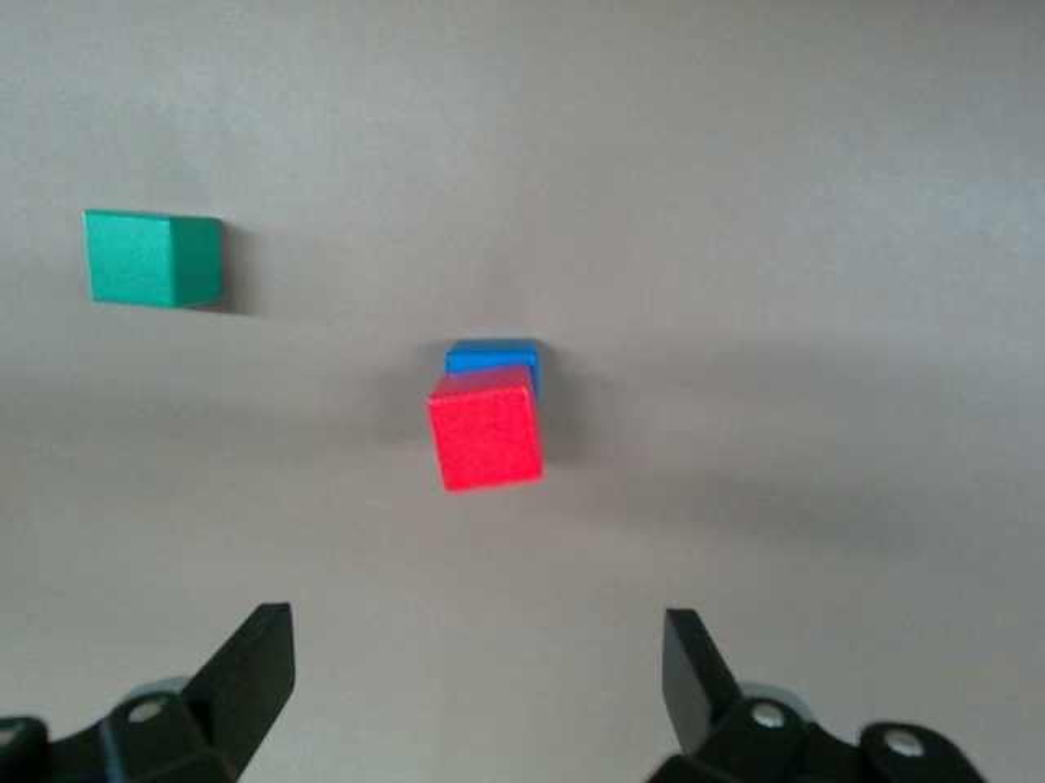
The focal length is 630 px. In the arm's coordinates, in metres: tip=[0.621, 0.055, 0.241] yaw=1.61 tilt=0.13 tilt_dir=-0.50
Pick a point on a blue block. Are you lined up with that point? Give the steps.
Blue block: at (474, 354)
Spot straight below the gripper: (521, 448)
Error right in the image: about -0.028 m
Error up in the image: about 0.039 m
Image right, in the arm's axes = (cos(yaw), sin(yaw)) = (cos(1.61), sin(1.61)) = (-0.039, 0.999)
Image up, in the arm's axes = (-sin(yaw), cos(yaw)) = (-0.999, -0.039)
Move = error right * image right + error up * image up = -0.028 * (-0.039, 0.999) + 0.039 * (-0.999, -0.039) = (-0.038, -0.029) m
Target = tip + move = (0.621, 0.055) + (-0.038, -0.029) = (0.583, 0.026) m
Length of the move = sqrt((-0.038)^2 + (-0.029)^2) = 0.048 m
Lined up (within 0.02 m)? 0.048 >= 0.02, so no
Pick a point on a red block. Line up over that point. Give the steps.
Red block: at (480, 408)
Spot straight below the gripper: (521, 448)
Error right in the image: about -0.019 m
Error up in the image: about 0.021 m
Image right, in the arm's axes = (cos(yaw), sin(yaw)) = (cos(1.61), sin(1.61)) = (-0.039, 0.999)
Image up, in the arm's axes = (-sin(yaw), cos(yaw)) = (-0.999, -0.039)
Move = error right * image right + error up * image up = -0.019 * (-0.039, 0.999) + 0.021 * (-0.999, -0.039) = (-0.020, -0.020) m
Target = tip + move = (0.621, 0.055) + (-0.020, -0.020) = (0.601, 0.035) m
Length of the move = sqrt((-0.020)^2 + (-0.020)^2) = 0.028 m
Lined up before the move (within 0.02 m)? 0.028 >= 0.02, so no
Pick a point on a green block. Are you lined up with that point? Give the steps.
Green block: at (147, 260)
Spot straight below the gripper: (521, 448)
Error right in the image: about -0.202 m
Error up in the image: about 0.093 m
Image right, in the arm's axes = (cos(yaw), sin(yaw)) = (cos(1.61), sin(1.61)) = (-0.039, 0.999)
Image up, in the arm's axes = (-sin(yaw), cos(yaw)) = (-0.999, -0.039)
Move = error right * image right + error up * image up = -0.202 * (-0.039, 0.999) + 0.093 * (-0.999, -0.039) = (-0.085, -0.205) m
Target = tip + move = (0.621, 0.055) + (-0.085, -0.205) = (0.536, -0.150) m
Length of the move = sqrt((-0.085)^2 + (-0.205)^2) = 0.222 m
Lined up (within 0.02 m)? 0.222 >= 0.02, so no
